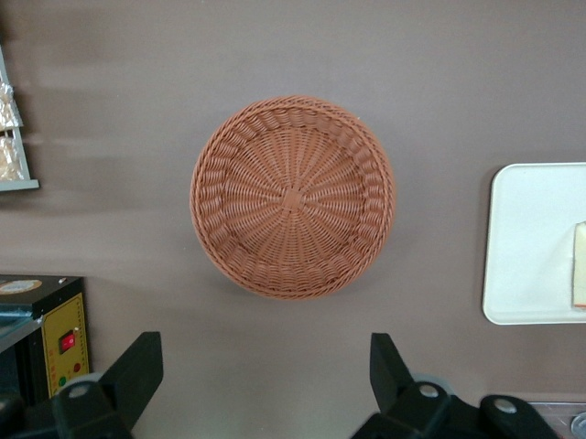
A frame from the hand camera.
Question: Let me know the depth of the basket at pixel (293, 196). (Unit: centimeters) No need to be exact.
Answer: 54 cm

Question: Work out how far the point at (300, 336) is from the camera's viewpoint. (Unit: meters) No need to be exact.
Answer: 0.60 m

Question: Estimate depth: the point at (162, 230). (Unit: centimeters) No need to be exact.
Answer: 57 cm

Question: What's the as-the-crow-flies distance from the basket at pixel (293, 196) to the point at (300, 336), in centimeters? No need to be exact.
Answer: 24 cm

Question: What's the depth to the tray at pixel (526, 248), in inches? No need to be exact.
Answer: 23 in

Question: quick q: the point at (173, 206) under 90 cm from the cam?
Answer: yes

